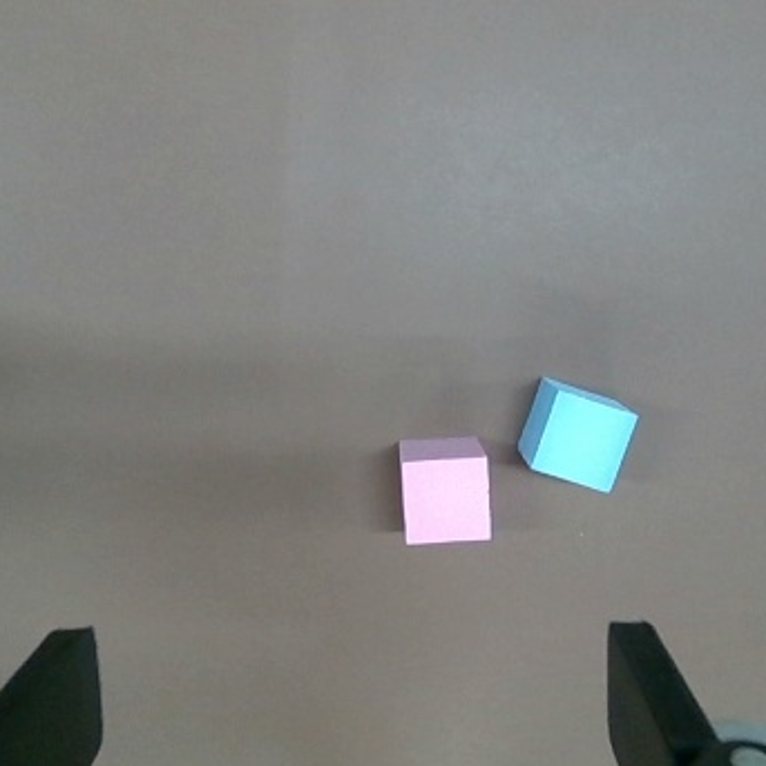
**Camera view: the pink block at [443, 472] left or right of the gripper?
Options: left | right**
right

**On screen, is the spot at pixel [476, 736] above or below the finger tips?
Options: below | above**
below

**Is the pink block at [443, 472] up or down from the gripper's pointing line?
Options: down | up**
down

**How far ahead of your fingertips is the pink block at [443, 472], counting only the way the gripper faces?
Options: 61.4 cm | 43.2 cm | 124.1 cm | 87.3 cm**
43.2 cm

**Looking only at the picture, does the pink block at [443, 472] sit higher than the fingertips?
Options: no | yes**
yes

